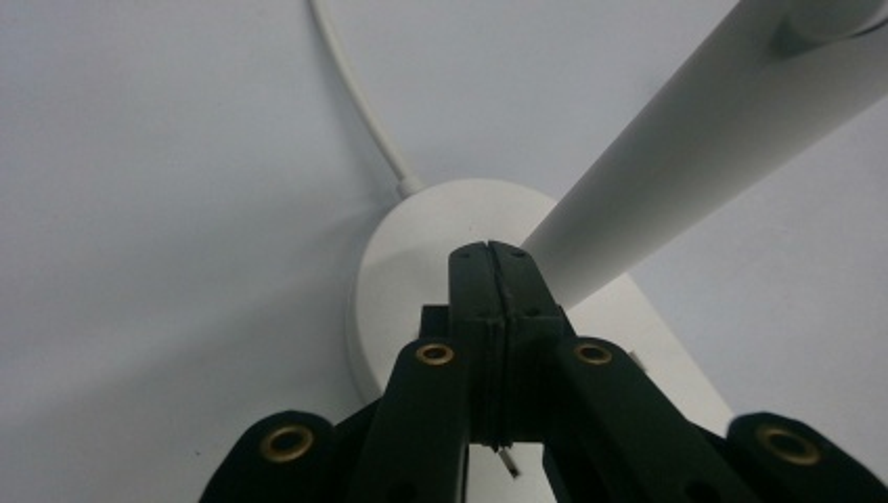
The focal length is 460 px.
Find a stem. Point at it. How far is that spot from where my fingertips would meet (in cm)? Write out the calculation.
Where the fingertips would meet: pixel (482, 281), depth: about 11.4 cm
Stem: pixel (671, 168), depth: about 7.4 cm
Ahead = object depth - fingertip depth = 7.4 - 11.4 = -4.0 cm
Right of the fingertips: about 2.7 cm
Down from the fingertips: about -2.1 cm
Total distance = sqrt(ahead^2 + right^2 + down^2) = sqrt((-4.0)^2 + 2.7^2 + (-2.1)^2) = 5.3 cm
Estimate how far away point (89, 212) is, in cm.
15.5
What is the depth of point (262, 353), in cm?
15.0
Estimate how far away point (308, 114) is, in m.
0.197
